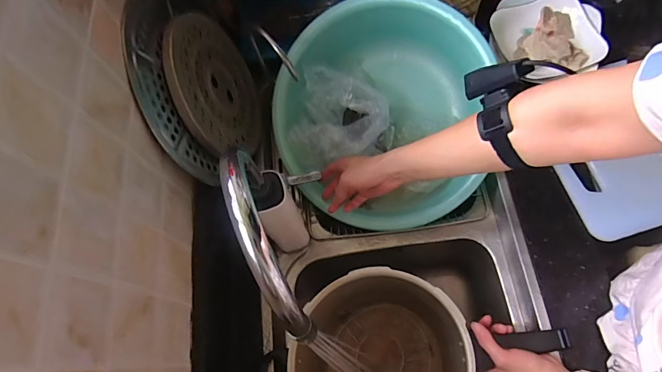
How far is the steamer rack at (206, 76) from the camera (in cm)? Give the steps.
Edges: (195, 11), (249, 154)
Physical size ≈ 24.3 cm
Size in pixels = sqrt((249 - 195)^2 + (154 - 11)^2) = 153 px
Focal length ≈ 390 px
Depth = focal length * physical size / size in pixels = 390 * 24.3 / 153 = 61.9 cm
